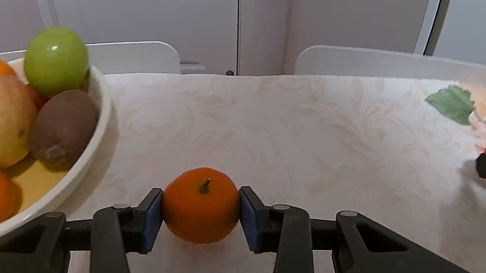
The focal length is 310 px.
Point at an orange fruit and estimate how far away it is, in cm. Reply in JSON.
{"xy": [201, 205], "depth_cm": 13.0}
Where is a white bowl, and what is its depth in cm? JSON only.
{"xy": [91, 145], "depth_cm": 17.8}
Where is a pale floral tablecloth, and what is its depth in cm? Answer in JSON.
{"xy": [310, 128], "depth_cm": 22.8}
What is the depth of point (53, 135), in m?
0.179
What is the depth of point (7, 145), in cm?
16.8
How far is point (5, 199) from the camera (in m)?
0.158
